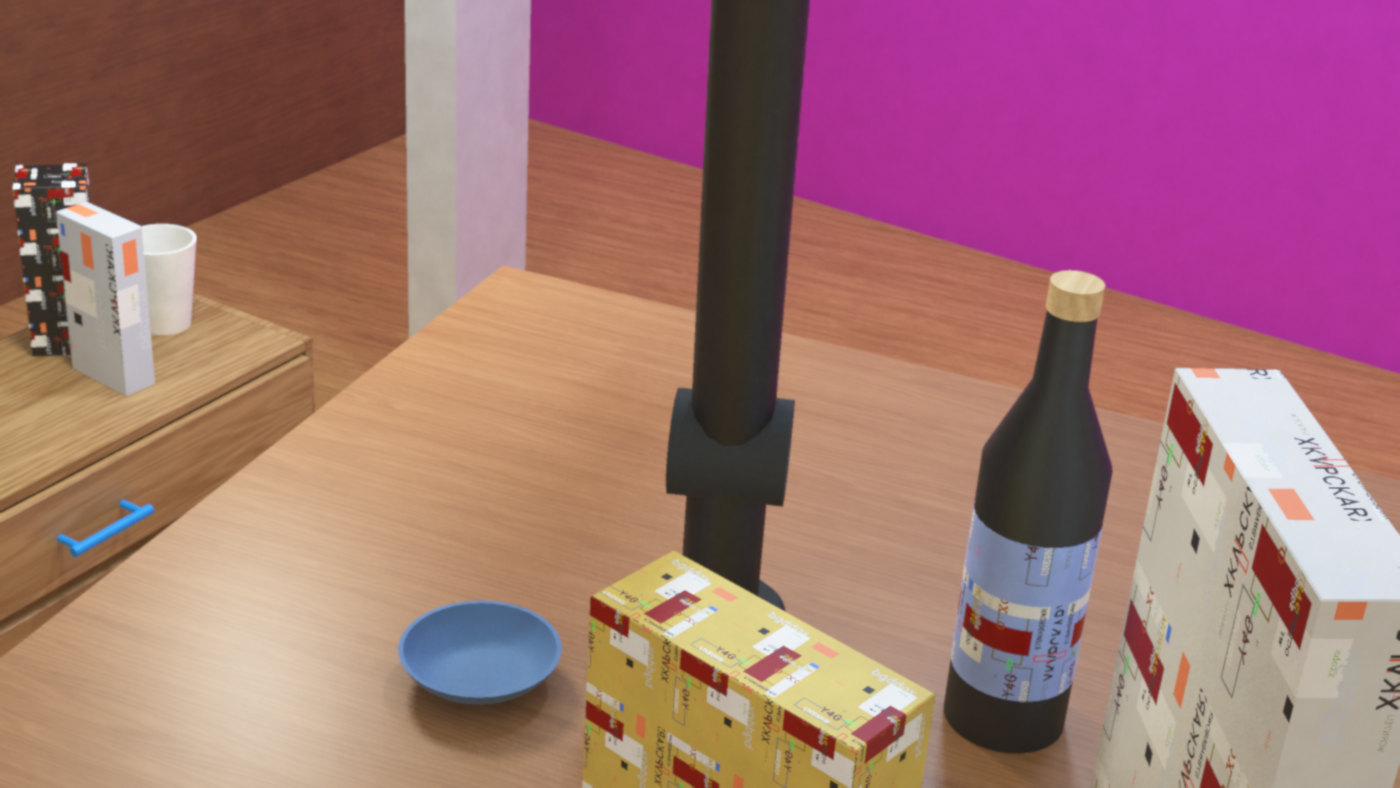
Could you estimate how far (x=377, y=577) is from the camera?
4.280 feet

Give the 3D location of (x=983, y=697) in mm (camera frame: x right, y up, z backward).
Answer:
(172, -184, -1169)

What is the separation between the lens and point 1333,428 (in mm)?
3504

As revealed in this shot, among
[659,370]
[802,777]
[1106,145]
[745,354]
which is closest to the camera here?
[802,777]

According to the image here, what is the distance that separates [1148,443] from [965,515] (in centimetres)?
20.3

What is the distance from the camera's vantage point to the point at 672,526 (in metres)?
1.383

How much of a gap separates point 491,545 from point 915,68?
285.2cm

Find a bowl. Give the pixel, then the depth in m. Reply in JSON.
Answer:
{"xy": [479, 651], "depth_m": 1.232}

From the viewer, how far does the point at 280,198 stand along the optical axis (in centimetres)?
412.3

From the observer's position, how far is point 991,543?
1.125m

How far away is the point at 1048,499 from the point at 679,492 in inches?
8.92

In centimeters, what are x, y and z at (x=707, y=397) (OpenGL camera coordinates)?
(0.4, -0.2, -114.0)

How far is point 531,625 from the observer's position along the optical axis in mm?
1239

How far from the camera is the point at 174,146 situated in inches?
152.25

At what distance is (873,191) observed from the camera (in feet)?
13.758

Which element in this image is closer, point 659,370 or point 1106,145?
point 659,370

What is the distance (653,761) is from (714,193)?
12.28 inches

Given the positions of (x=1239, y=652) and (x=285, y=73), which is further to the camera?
(x=285, y=73)
